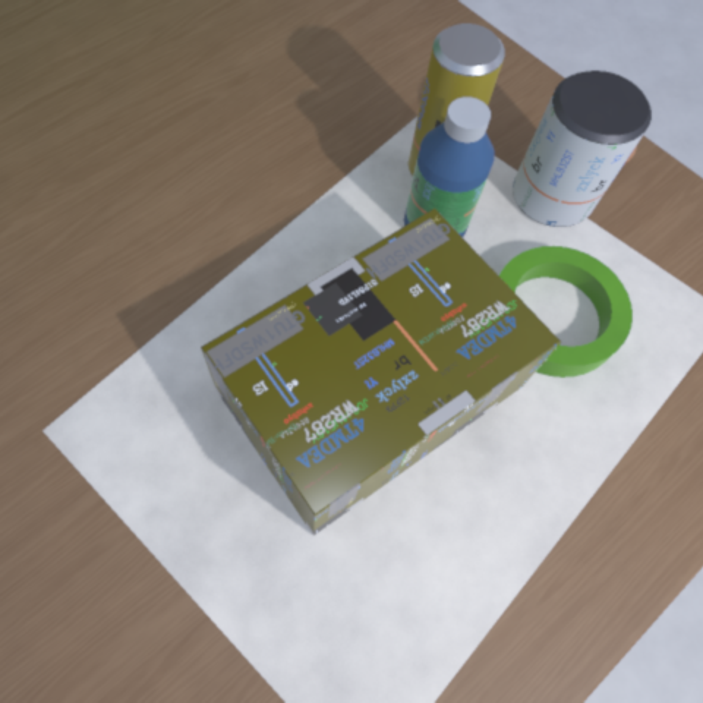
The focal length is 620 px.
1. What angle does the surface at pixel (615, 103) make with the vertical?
90°.
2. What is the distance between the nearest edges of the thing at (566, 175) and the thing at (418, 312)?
0.113m.
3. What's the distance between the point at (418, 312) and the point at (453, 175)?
0.116m.
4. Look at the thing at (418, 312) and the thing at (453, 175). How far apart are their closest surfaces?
0.024m.
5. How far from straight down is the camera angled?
25°.
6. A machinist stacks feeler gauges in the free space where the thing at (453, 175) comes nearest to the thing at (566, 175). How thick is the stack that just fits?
0.047m.
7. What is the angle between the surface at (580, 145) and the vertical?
1°.
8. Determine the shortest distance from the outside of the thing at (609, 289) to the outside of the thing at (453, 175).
0.048m.
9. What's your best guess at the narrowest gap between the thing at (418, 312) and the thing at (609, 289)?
0.009m.
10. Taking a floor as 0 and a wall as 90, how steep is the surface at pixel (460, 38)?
0°.
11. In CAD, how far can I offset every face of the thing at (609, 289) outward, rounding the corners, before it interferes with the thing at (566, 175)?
0.035m.
